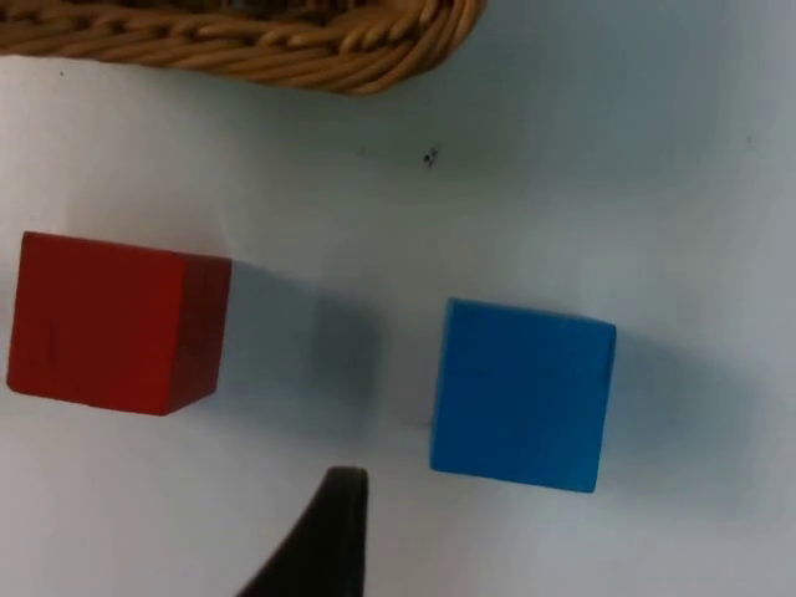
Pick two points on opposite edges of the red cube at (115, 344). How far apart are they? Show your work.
Actual size ≈ 4.9 cm
Endpoints: (107, 407), (128, 245)
Apparent size = √((128 - 107)² + (407 - 245)²) = 163 px
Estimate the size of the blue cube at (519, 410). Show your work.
Actual size ≈ 5.0 cm
Endpoints: (510, 480), (534, 311)
Apparent size = √((534 - 510)² + (480 - 311)²) = 171 px
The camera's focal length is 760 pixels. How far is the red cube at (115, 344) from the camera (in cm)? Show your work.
Distance from the camera = focal length × actual size / apparent size = 760 × 4.9 / 163 = 22.8 cm
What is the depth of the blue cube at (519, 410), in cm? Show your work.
Distance from the camera = focal length × actual size / apparent size = 760 × 5.0 / 171 = 22.2 cm
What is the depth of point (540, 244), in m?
0.269
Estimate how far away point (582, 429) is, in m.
0.222
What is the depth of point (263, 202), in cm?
27.5
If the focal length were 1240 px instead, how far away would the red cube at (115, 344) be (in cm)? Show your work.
Distance from the camera = focal length × actual size / apparent size = 1240 × 4.9 / 163 = 37.3 cm
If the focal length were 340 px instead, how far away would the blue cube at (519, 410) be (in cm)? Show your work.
Distance from the camera = focal length × actual size / apparent size = 340 × 5.0 / 171 = 9.9 cm
